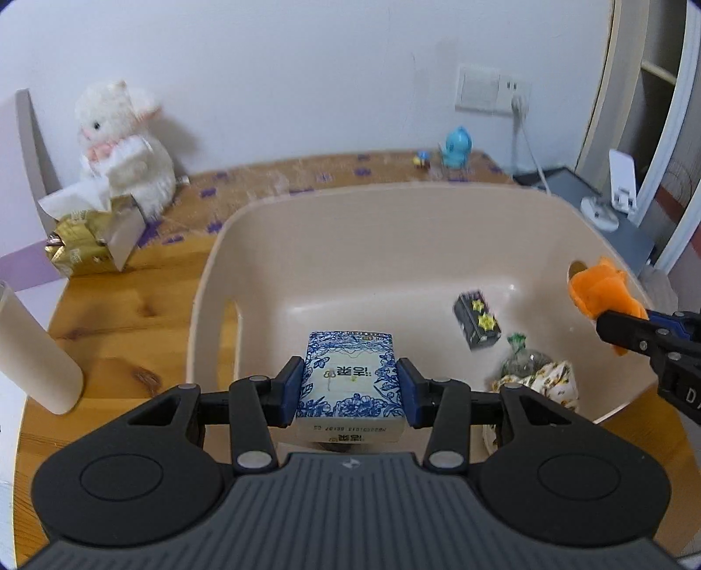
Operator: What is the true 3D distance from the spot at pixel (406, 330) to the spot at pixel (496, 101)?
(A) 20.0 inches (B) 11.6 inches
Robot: A
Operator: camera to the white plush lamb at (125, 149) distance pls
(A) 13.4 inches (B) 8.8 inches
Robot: A
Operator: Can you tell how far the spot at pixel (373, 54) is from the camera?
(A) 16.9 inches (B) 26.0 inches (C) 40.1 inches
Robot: A
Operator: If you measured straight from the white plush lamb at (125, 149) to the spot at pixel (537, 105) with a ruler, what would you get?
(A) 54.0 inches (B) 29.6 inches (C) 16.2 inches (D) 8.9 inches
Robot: B
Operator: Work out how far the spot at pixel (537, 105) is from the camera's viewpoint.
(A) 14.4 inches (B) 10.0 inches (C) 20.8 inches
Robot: C
